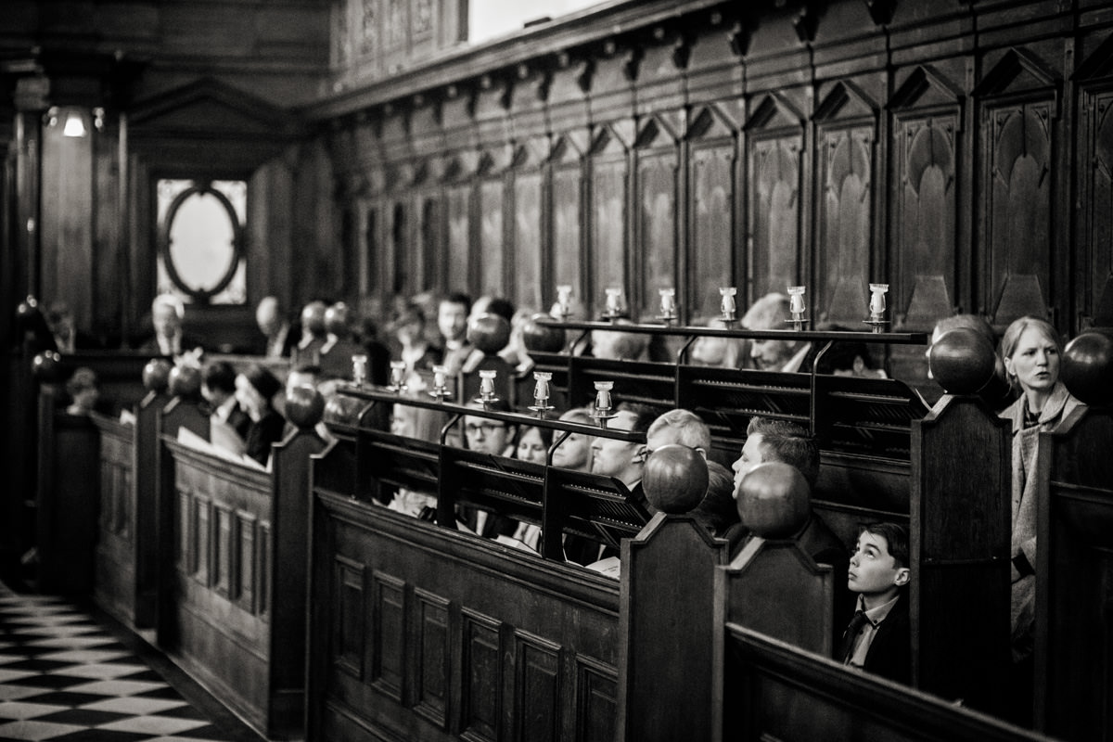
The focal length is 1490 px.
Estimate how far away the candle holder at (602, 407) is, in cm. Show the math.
Edge pixels: (604, 381), (602, 427)
Real size ~ 16.1 cm
Apparent size = sqrt((604 - 602)**2 + (427 - 381)**2) = 46 px
Distance from the camera = focal length * real size / apparent size = 1490 * 16.1 / 46 = 521.5 cm
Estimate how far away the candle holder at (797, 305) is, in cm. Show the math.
Edge pixels: (795, 285), (799, 330)
Real size ~ 17.2 cm
Apparent size = sqrt((799 - 795)**2 + (330 - 285)**2) = 45 px
Distance from the camera = focal length * real size / apparent size = 1490 * 17.2 / 45 = 569.5 cm
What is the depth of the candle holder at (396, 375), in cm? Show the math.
Edge pixels: (398, 361), (396, 392)
Real size ~ 13.9 cm
Apparent size = sqrt((398 - 396)**2 + (392 - 361)**2) = 31 px
Distance from the camera = focal length * real size / apparent size = 1490 * 13.9 / 31 = 668.1 cm
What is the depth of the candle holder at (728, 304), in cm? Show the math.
Edge pixels: (727, 286), (729, 326)
Real size ~ 16.7 cm
Apparent size = sqrt((729 - 727)**2 + (326 - 286)**2) = 40 px
Distance from the camera = focal length * real size / apparent size = 1490 * 16.7 / 40 = 622.1 cm
